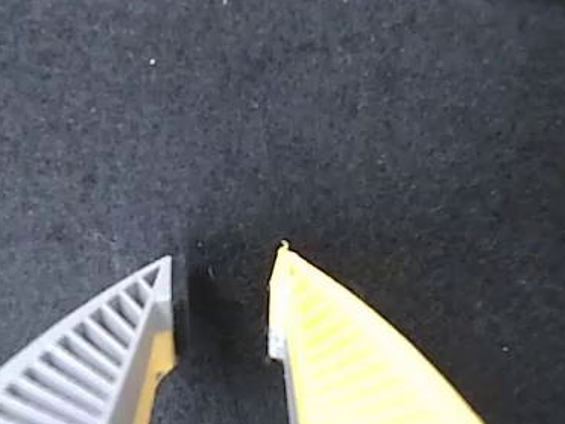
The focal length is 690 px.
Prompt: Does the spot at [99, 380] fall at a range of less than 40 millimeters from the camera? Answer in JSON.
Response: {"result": false}

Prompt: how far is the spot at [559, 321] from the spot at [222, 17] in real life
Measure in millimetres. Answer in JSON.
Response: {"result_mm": 78}

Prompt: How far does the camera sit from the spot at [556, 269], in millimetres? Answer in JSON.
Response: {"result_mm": 123}

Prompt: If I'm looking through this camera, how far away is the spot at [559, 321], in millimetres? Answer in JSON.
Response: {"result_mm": 125}

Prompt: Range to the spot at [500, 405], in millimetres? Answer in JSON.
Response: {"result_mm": 127}

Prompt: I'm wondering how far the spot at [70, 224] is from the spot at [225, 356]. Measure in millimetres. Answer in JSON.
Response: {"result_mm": 37}

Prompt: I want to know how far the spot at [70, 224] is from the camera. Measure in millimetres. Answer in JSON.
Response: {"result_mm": 124}

